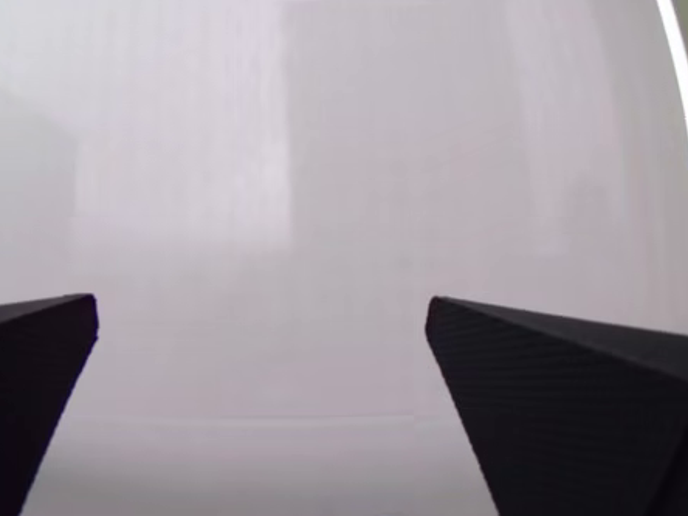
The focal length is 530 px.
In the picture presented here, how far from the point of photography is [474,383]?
9.4 centimetres

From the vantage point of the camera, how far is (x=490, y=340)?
87 millimetres

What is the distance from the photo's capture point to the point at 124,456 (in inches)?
25.82

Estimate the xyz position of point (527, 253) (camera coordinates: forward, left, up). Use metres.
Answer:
(0.677, -0.243, 0.000)

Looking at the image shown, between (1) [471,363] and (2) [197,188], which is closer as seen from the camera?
(1) [471,363]

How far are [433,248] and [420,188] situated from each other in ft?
0.256

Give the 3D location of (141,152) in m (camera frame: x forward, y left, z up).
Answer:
(0.658, 0.266, 0.136)

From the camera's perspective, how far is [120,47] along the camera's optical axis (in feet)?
2.145

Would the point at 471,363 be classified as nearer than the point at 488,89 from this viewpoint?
Yes

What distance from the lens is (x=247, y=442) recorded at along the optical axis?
26.03 inches

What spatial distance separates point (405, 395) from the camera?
0.669 m

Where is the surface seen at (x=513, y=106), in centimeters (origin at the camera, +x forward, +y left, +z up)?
(67.6, -23.4, 19.6)

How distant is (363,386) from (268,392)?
11.9cm

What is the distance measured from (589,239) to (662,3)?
1.345 ft

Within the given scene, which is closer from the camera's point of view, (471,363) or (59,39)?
(471,363)

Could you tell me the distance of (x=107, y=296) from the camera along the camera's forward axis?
658mm

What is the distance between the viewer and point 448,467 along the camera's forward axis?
2.192 feet

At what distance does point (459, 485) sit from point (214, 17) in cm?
72.1

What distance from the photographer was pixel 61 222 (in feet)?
2.150

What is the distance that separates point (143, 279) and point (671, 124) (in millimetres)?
798

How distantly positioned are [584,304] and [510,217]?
16.4 cm
